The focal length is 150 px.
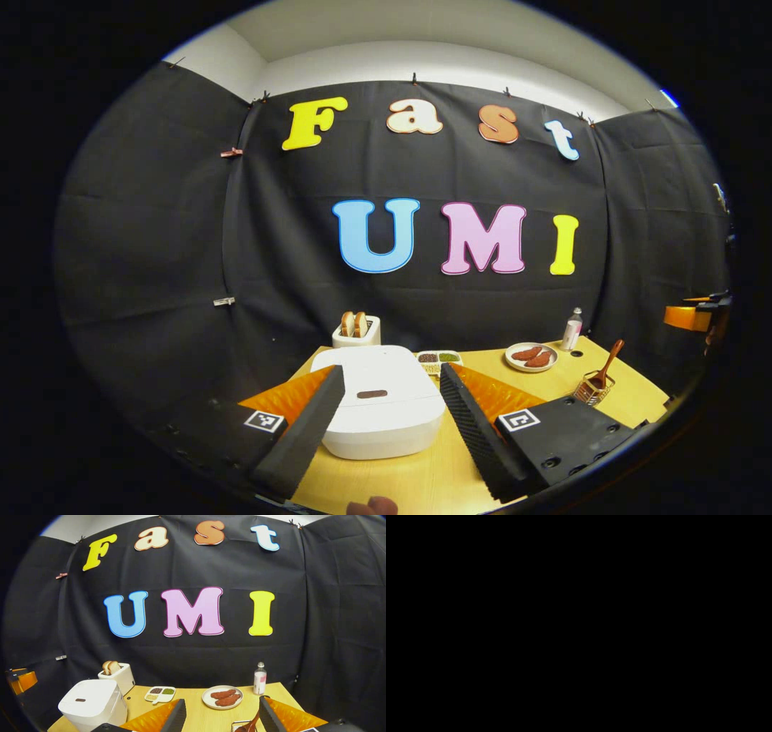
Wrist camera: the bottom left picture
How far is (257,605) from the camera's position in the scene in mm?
847

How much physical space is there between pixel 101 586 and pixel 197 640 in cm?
79.1

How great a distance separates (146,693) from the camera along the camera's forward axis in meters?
0.72

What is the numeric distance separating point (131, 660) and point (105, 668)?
0.27 metres

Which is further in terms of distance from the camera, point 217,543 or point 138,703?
point 217,543

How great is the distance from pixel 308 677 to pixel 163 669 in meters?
0.98

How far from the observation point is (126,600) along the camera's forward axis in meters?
0.88

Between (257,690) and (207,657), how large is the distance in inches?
14.49

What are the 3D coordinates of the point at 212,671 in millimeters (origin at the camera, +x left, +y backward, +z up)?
(-115, -871, -337)

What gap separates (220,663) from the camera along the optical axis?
86.6cm

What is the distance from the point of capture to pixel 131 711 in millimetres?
545

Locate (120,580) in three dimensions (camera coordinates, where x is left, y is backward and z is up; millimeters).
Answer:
(493, -865, 327)

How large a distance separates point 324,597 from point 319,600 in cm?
5.1

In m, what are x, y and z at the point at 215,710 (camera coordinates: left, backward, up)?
(-0.079, -0.542, -0.430)

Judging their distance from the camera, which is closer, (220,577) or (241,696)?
(241,696)

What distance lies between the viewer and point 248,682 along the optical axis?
0.86m

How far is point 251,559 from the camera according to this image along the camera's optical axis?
85.6 cm

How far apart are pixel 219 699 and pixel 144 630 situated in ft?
2.02

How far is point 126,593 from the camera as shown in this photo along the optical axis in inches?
34.40

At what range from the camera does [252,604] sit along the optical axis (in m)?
0.85
